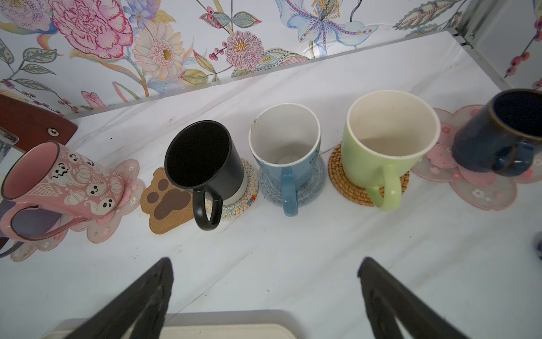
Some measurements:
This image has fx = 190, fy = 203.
the spot at pixel (142,140) behind the spot at pixel (428,256) (depth) (centimetres) ... 20.2
the spot at pixel (428,256) ↔ the spot at pixel (361,100) distance (centimetres) ... 18.8
closer one (the spot at pixel (361,100), the spot at pixel (351,194)) ... spot at pixel (361,100)
direct distance the spot at pixel (351,194)–the spot at pixel (306,176) (centimetres) ... 7.9
farther from viewpoint the spot at pixel (208,275) vs the spot at pixel (274,21) ... spot at pixel (274,21)
distance between the spot at pixel (274,21) and the spot at pixel (142,140) (centimetres) ... 37.5
depth to the spot at pixel (306,176) (centimetres) ... 24.3
